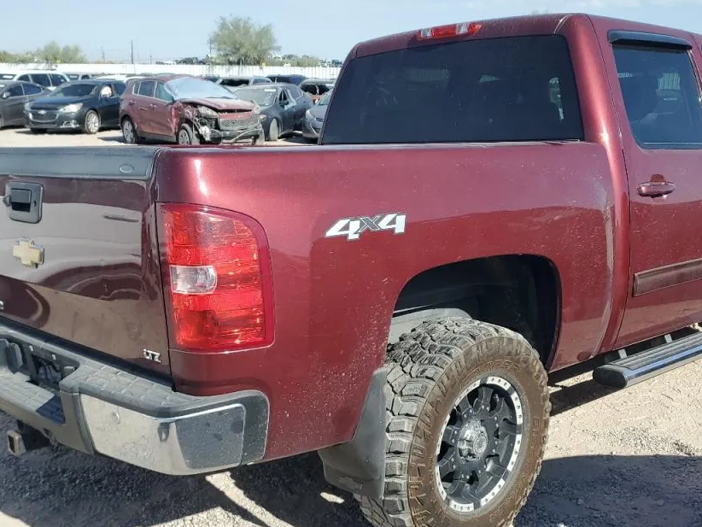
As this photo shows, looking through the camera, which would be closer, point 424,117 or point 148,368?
point 148,368

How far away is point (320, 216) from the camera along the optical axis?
98.7 inches

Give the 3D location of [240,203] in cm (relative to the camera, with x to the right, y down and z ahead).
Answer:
(-32, -17, 237)

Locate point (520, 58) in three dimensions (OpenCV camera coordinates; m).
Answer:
(0.79, -0.95, 3.78)

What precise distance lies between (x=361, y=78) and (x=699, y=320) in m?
2.22

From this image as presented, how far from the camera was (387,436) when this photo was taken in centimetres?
277

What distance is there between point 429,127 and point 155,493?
7.07 feet

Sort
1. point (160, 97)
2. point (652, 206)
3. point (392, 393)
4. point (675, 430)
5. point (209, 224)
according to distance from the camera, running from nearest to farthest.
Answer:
point (209, 224)
point (392, 393)
point (652, 206)
point (675, 430)
point (160, 97)

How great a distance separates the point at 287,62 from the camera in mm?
77791

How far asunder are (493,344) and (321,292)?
79 centimetres

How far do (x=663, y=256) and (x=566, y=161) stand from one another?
78cm

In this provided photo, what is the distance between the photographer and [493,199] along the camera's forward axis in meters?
2.96

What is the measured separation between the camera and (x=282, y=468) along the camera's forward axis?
3.92 m

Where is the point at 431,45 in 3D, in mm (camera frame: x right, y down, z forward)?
(415, -1118, 4190)

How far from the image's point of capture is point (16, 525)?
346 cm

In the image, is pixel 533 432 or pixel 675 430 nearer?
pixel 533 432

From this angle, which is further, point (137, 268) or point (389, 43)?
point (389, 43)

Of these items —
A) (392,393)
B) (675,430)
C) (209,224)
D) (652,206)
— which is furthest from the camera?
(675,430)

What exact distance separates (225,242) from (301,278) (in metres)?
0.27

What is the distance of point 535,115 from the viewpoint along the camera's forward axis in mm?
3683

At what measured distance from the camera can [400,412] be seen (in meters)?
2.78

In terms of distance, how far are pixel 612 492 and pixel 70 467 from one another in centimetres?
253

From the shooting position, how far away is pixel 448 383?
2.82m
